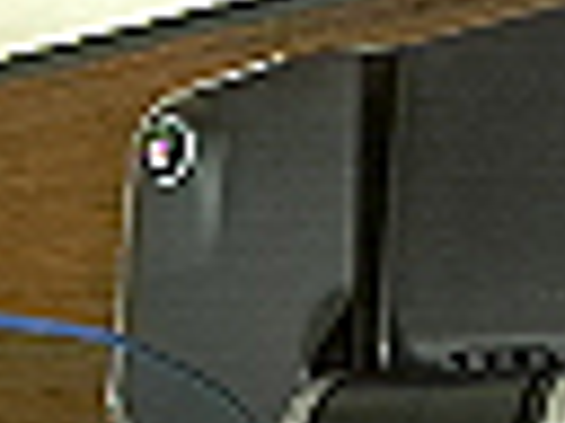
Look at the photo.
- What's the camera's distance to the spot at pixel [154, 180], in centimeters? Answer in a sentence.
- The estimated depth of the spot at pixel [154, 180] from the camera is 66.8 cm.
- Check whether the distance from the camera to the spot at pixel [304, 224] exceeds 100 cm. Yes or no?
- No
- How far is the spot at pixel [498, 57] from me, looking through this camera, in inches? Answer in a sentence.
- The spot at pixel [498, 57] has a depth from the camera of 21.3 in.
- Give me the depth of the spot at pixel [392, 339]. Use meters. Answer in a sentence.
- The spot at pixel [392, 339] is at a depth of 0.533 m.
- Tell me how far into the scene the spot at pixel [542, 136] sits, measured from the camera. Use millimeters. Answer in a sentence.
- The spot at pixel [542, 136] has a depth from the camera of 500 mm.
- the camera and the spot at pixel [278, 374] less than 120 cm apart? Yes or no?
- Yes
